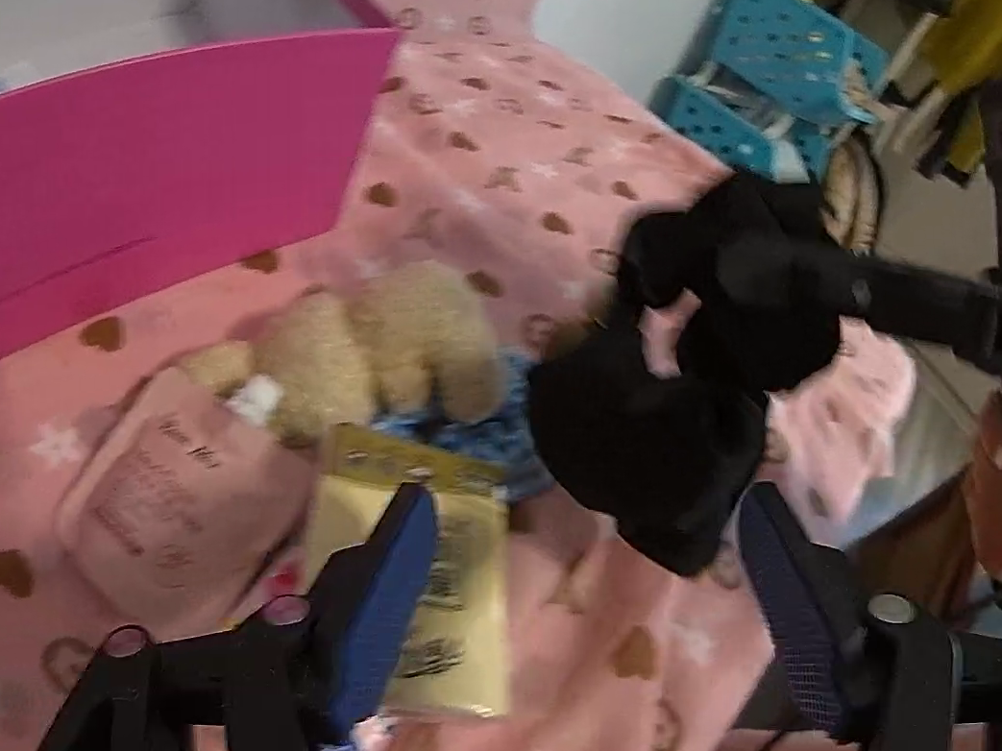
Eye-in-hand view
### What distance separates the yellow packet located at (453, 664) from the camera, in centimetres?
11.6 cm

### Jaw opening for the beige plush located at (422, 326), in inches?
1.6 in

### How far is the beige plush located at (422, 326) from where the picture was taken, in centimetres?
18.1 cm

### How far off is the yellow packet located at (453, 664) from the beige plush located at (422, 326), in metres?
0.103 m

